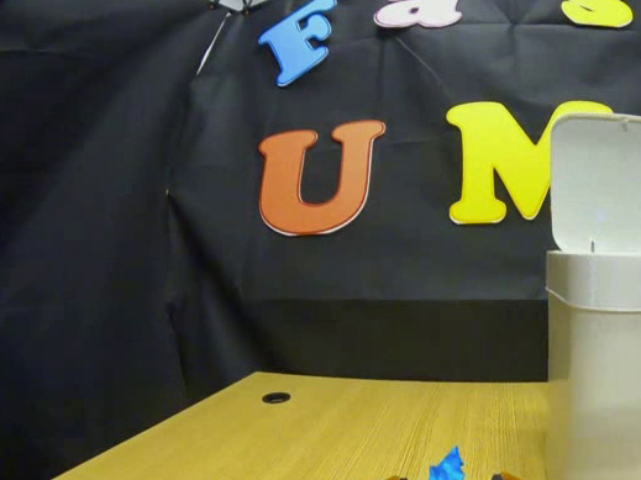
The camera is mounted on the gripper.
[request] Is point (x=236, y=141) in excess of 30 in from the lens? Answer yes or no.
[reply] yes
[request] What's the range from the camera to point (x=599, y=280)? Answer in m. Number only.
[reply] 0.206
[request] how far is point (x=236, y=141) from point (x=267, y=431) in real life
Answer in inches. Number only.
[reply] 28.3
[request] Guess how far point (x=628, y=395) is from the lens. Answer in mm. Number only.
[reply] 188
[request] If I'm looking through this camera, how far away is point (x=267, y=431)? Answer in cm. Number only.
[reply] 50.1
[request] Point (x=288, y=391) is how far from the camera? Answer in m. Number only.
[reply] 0.666
